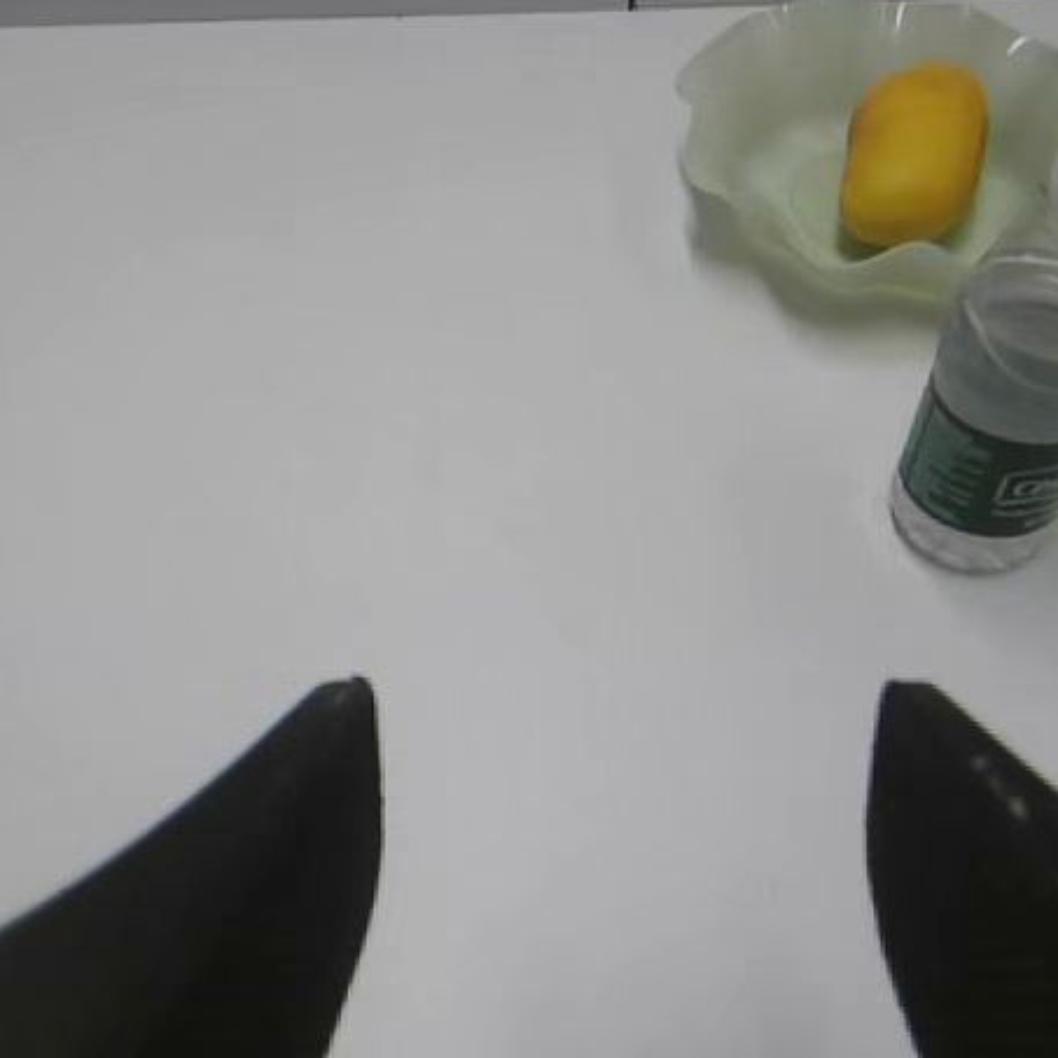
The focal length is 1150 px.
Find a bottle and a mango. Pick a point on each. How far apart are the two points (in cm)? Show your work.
Bottle: at (1045, 339), depth ≈ 34.1 cm
Mango: at (919, 129), depth ≈ 52.1 cm
Difference across the image ≈ 11.4 cm
Depth difference = 52.1 - 34.1 = 18.0 cm
Straight-line distance = √(difference across the image² + depth difference²) = √(11.4² + 18.0²) = 21.3 cm
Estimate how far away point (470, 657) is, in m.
0.396
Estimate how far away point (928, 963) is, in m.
0.101
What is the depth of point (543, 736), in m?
0.378
